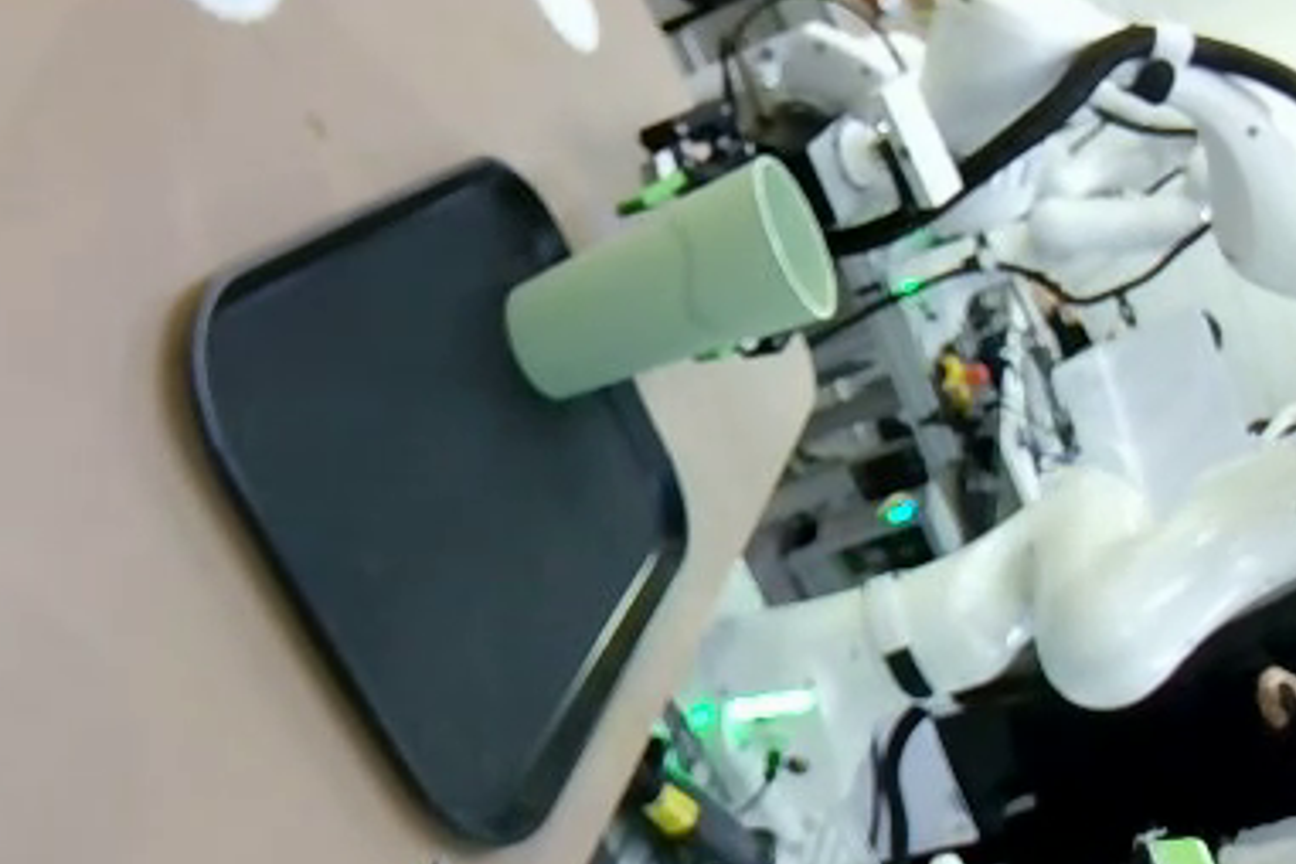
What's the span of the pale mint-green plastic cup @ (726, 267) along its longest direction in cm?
17.3

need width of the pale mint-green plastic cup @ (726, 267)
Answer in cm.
7.7

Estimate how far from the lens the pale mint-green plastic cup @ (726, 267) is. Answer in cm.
59.5

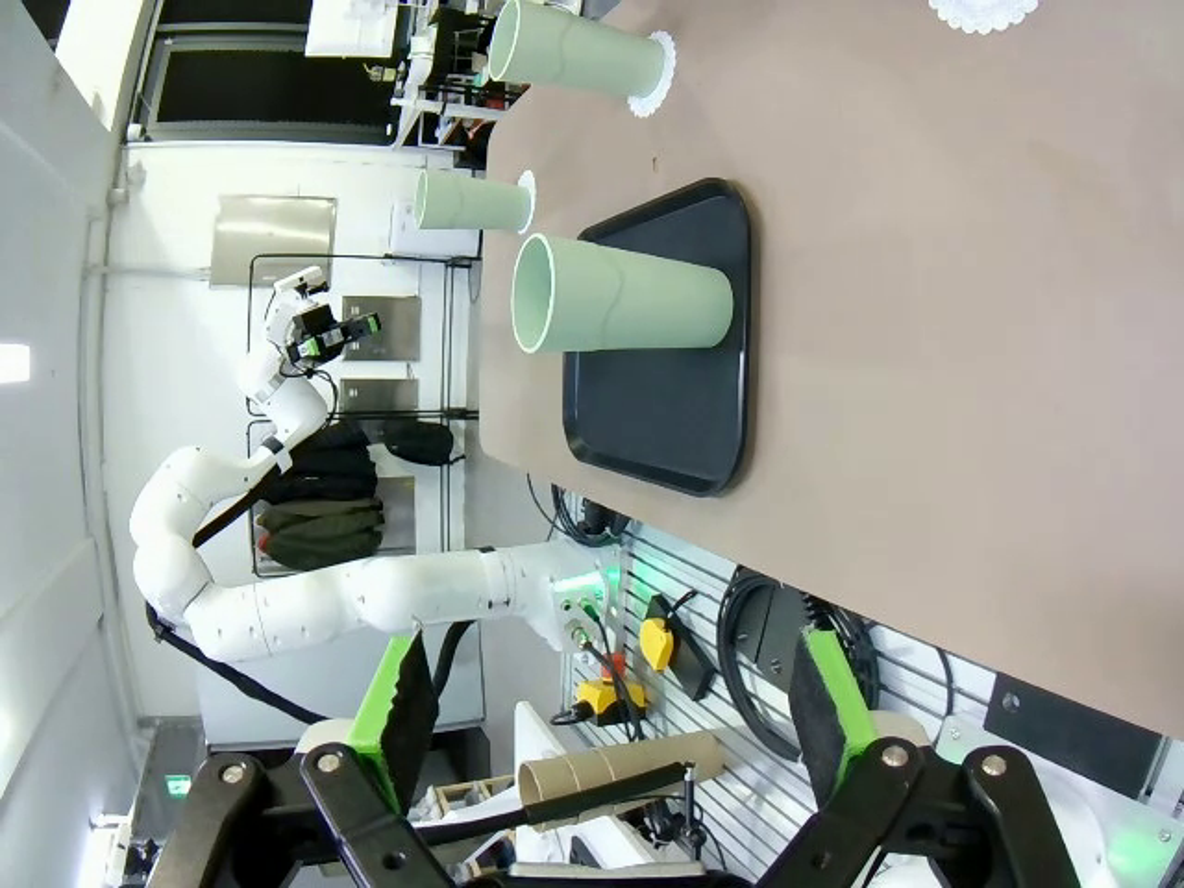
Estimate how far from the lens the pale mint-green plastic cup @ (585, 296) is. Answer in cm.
44.9

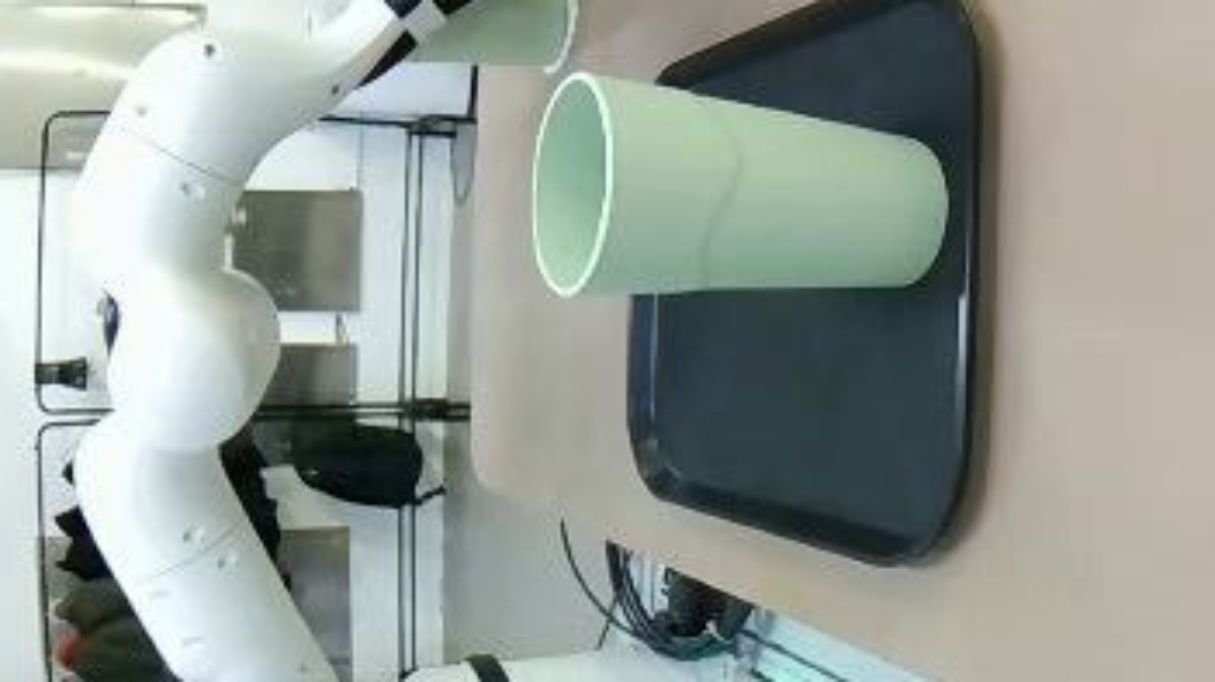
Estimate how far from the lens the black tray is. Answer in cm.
63.8

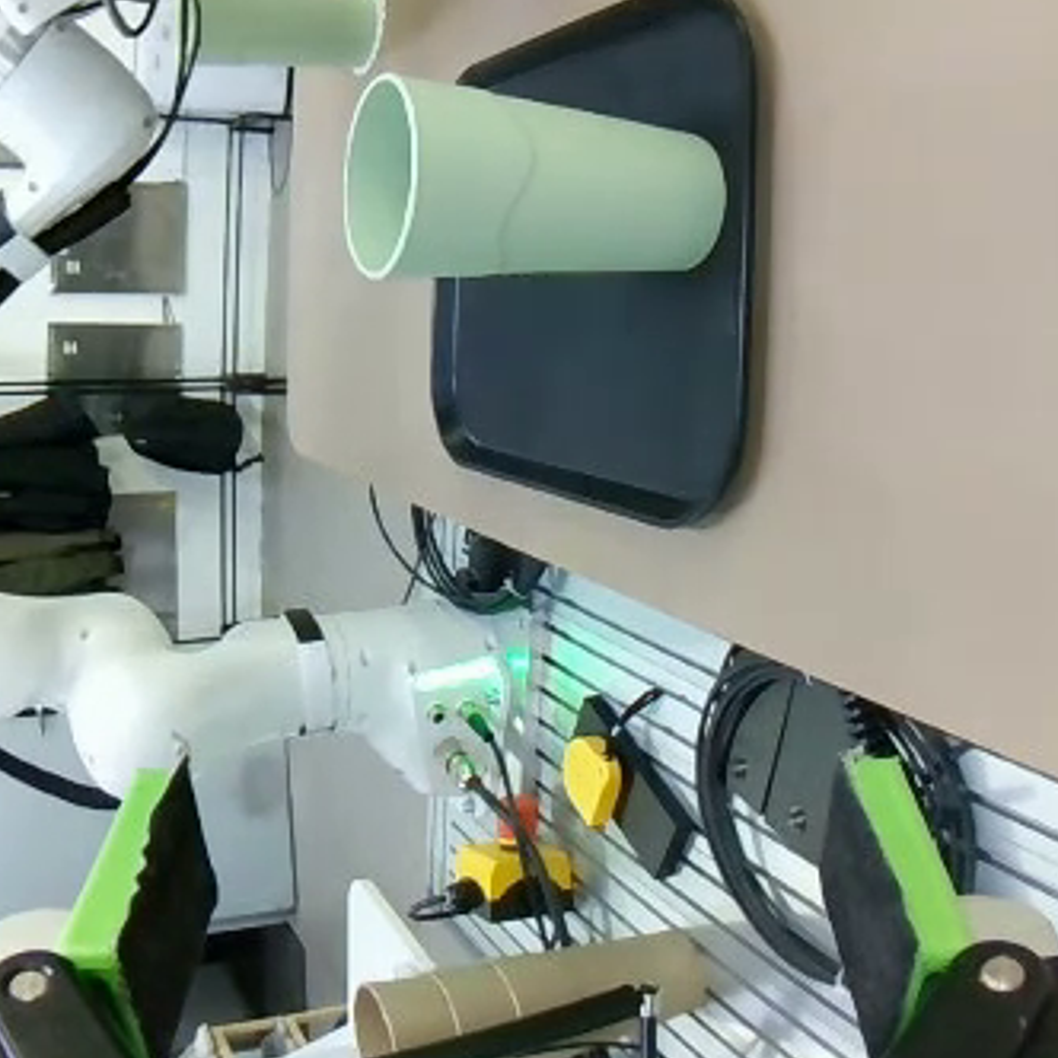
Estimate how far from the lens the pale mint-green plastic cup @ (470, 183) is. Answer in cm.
44.9

